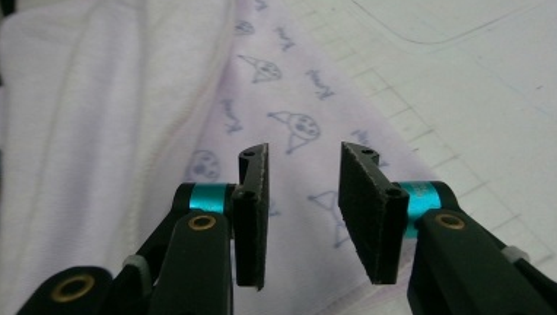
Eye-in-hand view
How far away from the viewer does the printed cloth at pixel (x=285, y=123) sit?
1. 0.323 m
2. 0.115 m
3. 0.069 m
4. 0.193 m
4.
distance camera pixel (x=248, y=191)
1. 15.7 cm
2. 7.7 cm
2.
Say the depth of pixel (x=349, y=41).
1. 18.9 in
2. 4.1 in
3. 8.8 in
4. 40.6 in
3.
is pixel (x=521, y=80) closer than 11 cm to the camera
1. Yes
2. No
2.
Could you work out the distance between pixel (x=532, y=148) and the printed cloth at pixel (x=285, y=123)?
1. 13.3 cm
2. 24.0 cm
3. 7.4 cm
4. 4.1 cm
1.
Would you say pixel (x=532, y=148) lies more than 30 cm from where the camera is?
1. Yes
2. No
2.
